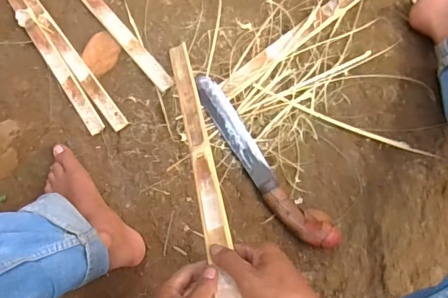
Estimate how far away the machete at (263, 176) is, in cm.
69.6
